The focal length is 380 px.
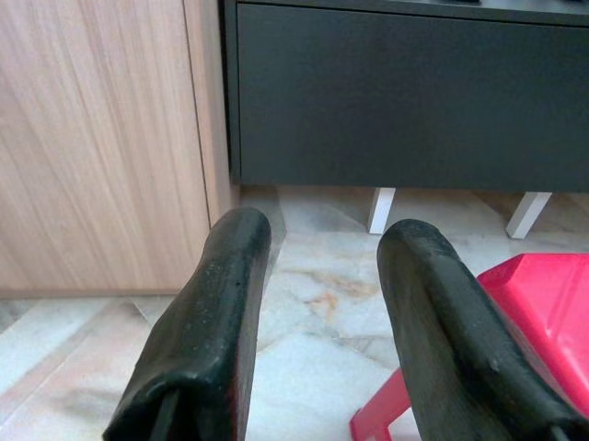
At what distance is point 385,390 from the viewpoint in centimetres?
52.4

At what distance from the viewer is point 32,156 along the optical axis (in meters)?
0.519

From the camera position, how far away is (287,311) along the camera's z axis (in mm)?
812

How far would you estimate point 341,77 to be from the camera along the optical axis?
64.6 cm

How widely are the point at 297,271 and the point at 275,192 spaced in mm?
326

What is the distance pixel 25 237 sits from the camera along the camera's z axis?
61.5 centimetres

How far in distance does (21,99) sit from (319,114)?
1.465ft

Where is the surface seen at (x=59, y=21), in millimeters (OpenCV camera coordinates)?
(-260, -218, 412)

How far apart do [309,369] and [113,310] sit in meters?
0.424

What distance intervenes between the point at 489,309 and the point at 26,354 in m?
0.862

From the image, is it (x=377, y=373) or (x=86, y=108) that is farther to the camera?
(x=377, y=373)

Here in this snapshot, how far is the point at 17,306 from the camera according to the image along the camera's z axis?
0.773 meters

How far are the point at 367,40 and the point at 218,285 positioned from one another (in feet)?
2.088

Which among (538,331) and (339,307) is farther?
(339,307)

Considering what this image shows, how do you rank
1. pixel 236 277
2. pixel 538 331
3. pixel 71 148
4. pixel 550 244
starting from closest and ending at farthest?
1. pixel 236 277
2. pixel 538 331
3. pixel 71 148
4. pixel 550 244

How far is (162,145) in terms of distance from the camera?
0.519 metres

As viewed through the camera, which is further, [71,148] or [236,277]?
[71,148]

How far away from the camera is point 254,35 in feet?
1.944

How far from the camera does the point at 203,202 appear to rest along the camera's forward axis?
588mm

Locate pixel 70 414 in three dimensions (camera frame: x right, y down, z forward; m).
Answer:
(-0.375, 0.328, 0.622)

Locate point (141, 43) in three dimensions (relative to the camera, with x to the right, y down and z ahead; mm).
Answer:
(-178, -203, 431)

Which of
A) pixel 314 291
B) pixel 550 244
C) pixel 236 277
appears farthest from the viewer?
pixel 550 244

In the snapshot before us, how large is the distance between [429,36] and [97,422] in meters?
0.841
